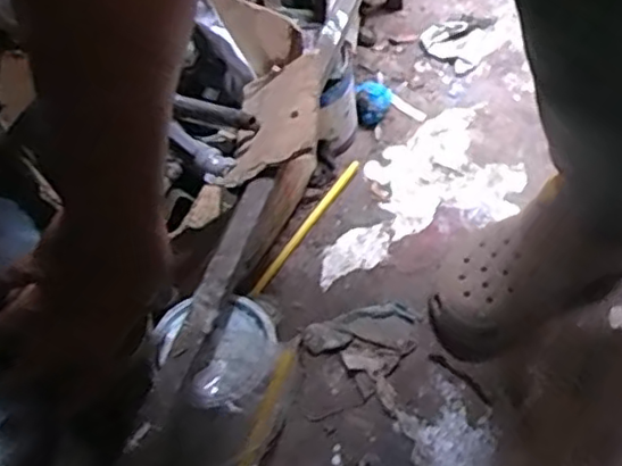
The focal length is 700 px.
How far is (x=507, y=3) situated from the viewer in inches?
40.27

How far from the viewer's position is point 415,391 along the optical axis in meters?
0.676

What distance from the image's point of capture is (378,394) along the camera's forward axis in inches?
26.60

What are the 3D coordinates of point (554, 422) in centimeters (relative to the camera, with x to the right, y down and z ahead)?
(22.4, 17.4, 64.0)

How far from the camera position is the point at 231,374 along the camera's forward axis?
0.557 m

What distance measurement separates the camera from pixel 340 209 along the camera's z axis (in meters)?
0.821

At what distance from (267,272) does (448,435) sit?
25.5 centimetres

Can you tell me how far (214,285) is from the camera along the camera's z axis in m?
0.545

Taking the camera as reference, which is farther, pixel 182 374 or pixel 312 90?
pixel 312 90

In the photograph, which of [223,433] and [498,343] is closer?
[223,433]

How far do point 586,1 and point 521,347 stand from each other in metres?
0.344

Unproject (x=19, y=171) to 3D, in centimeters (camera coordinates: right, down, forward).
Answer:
(-26.0, -5.5, 63.8)

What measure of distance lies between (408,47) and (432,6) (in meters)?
0.089

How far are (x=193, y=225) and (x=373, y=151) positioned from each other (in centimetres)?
35.3

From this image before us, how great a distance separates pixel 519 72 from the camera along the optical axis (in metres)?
0.939

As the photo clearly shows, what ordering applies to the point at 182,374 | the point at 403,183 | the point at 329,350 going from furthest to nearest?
the point at 403,183
the point at 329,350
the point at 182,374

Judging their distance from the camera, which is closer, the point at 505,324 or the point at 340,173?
the point at 505,324

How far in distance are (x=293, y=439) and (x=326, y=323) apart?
0.413ft

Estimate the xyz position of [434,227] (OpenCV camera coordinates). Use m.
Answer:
(0.142, -0.006, 0.800)

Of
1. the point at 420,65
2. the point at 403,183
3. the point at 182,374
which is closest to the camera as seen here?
the point at 182,374

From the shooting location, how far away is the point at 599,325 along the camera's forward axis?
2.297ft

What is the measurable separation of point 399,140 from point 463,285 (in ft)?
0.841

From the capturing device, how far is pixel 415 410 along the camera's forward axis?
662mm
